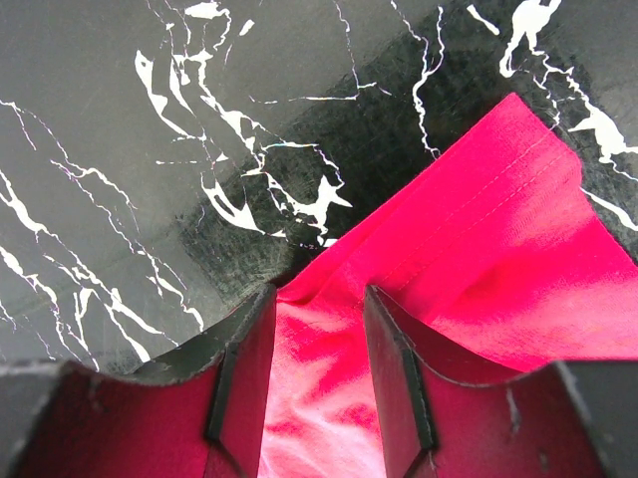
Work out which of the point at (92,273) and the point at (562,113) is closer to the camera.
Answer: the point at (562,113)
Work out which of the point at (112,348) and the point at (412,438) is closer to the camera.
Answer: the point at (412,438)
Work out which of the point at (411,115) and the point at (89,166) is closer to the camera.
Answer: the point at (411,115)
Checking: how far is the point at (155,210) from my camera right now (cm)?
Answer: 16.6 cm
